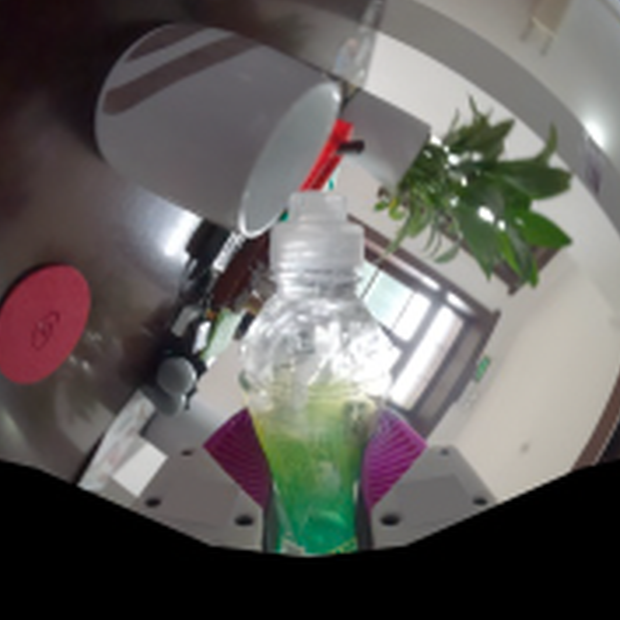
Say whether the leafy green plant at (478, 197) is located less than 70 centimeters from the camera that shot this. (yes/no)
yes

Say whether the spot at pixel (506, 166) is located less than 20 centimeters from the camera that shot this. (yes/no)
no

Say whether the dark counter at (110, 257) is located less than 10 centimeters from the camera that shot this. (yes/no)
no

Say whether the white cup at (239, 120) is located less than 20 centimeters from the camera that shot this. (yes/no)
yes

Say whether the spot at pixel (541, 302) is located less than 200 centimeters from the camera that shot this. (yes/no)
no

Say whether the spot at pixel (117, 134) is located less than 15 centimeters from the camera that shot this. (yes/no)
yes

